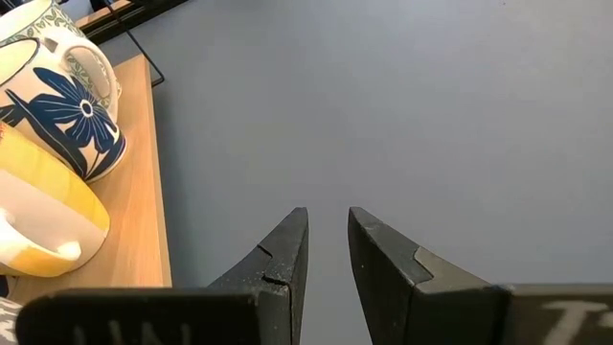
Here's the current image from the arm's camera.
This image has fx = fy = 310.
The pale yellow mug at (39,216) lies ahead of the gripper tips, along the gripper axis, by 3.3 in.
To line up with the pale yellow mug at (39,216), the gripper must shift left.
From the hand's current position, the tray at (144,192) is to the left.
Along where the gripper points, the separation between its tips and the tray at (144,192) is 5.9 in.
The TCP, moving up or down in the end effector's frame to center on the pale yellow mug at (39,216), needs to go 1.6 in down.
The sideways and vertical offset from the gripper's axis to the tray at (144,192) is 5.9 in left and 2.1 in down.
